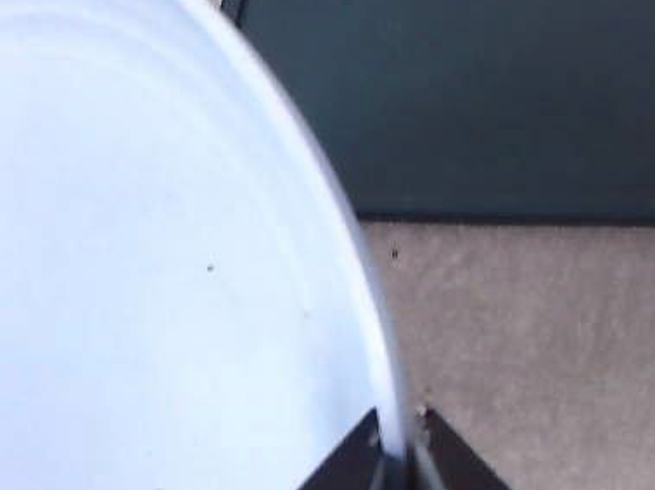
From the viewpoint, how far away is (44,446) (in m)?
0.194

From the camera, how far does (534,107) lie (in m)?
0.354

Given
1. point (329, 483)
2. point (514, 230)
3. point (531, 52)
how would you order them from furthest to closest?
1. point (531, 52)
2. point (514, 230)
3. point (329, 483)

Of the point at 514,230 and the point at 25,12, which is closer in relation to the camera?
the point at 25,12

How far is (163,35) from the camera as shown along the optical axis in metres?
0.154

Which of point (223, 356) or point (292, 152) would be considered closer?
point (292, 152)

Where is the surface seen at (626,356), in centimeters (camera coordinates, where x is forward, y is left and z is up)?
(30.2, -12.0, -4.5)

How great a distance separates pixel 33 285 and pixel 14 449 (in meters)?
0.043

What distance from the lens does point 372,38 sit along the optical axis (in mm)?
407

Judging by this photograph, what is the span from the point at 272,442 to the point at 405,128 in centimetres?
24.6

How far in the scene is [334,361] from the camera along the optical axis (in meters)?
0.146

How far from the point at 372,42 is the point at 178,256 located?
268 millimetres

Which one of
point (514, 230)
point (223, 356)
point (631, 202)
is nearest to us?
point (223, 356)

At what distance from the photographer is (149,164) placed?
6.51 inches

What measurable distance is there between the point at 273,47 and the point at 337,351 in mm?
316

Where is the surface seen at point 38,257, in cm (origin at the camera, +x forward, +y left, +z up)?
(18.6, 6.6, -0.3)

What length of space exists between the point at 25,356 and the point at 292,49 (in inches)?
10.77

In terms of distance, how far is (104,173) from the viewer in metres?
0.172

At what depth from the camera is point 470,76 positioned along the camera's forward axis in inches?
14.73

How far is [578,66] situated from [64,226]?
0.839 ft

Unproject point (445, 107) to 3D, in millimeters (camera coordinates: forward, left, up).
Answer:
(374, -57, 66)

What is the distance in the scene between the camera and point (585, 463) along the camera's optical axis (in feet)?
0.964

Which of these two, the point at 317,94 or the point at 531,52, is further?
the point at 317,94
